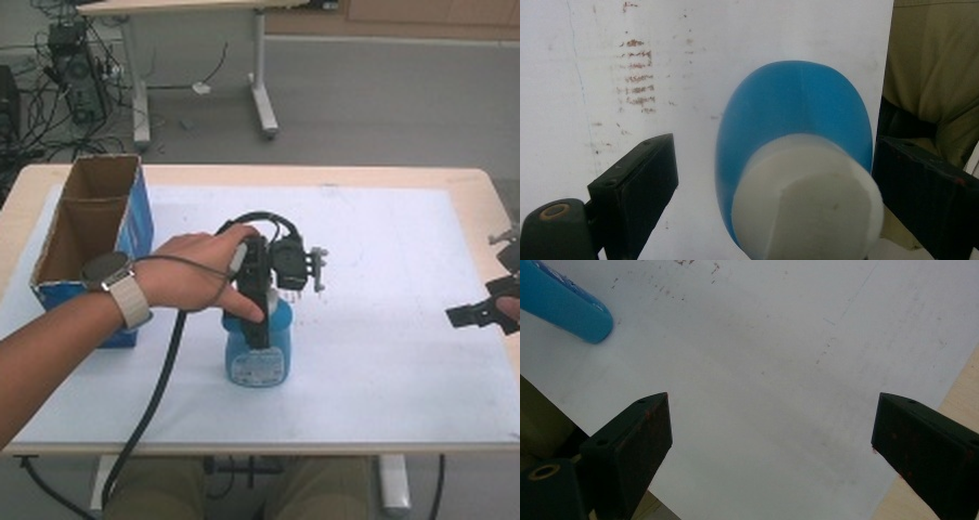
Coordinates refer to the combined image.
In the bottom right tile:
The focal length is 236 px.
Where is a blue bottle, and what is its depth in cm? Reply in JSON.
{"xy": [566, 306], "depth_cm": 24.8}
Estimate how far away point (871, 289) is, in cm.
27.1
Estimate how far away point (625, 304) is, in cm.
30.8
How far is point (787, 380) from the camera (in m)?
0.260
